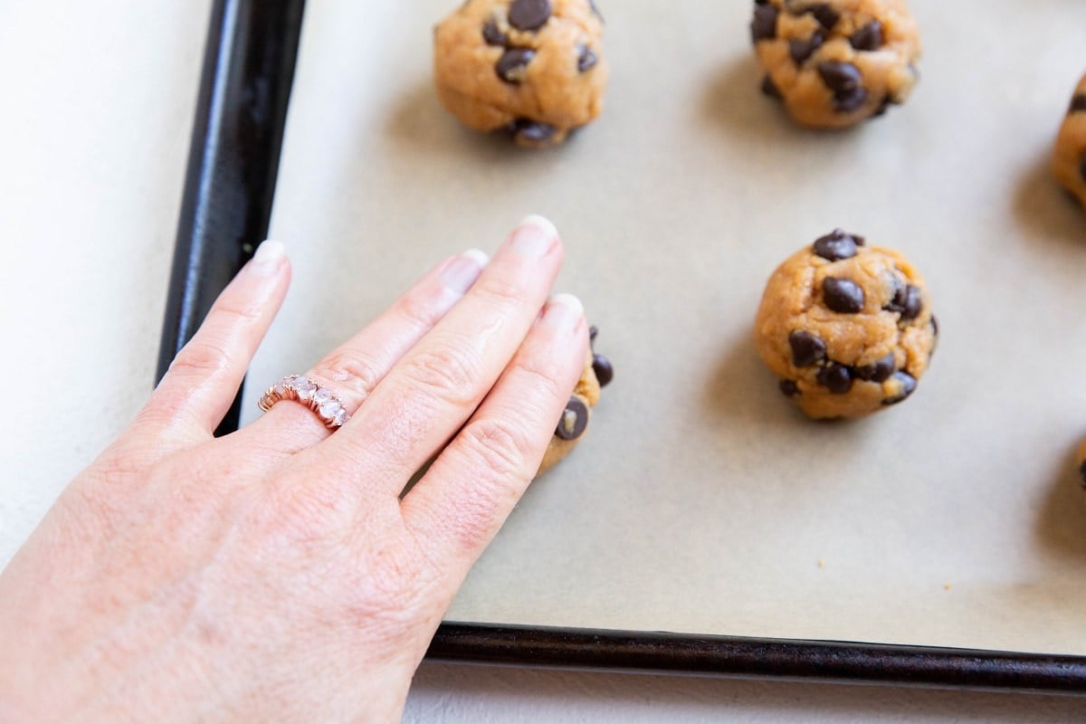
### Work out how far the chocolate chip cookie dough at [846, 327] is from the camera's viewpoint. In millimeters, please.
approximately 316 mm

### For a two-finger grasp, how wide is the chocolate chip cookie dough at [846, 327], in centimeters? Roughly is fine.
approximately 4 cm

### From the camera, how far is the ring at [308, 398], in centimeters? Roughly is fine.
approximately 27 cm

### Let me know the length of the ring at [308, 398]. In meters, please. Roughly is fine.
approximately 0.02 m

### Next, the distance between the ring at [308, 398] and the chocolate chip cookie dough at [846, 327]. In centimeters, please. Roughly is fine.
approximately 13 cm

